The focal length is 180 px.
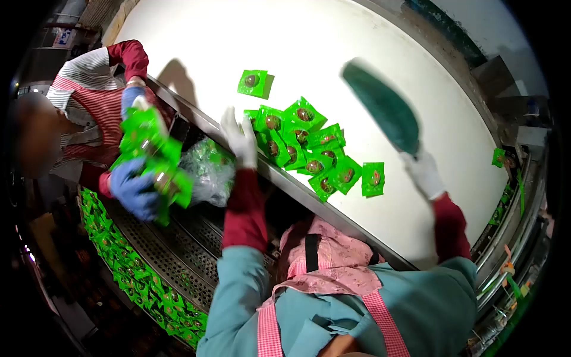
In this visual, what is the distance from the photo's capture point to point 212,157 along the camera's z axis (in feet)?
2.45

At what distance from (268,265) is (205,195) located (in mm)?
481

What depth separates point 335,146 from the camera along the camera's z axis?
0.46 meters

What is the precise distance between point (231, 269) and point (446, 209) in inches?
19.16

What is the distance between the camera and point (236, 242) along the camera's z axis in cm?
35.5

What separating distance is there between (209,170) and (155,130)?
1.899ft

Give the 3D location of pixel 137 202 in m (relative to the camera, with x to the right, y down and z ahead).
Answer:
(-0.261, 0.053, 0.253)

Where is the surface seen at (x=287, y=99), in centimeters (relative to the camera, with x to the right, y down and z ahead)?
(1.9, -21.3, 50.2)

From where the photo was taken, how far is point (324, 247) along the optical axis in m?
0.44

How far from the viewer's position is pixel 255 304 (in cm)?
26.1

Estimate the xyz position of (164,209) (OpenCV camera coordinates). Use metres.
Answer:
(-0.235, 0.075, 0.310)

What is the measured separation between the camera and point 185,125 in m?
0.68

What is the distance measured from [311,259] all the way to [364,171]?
0.27 metres

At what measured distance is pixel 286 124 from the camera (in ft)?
1.64

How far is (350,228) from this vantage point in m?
0.50

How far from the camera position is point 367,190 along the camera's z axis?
0.47m
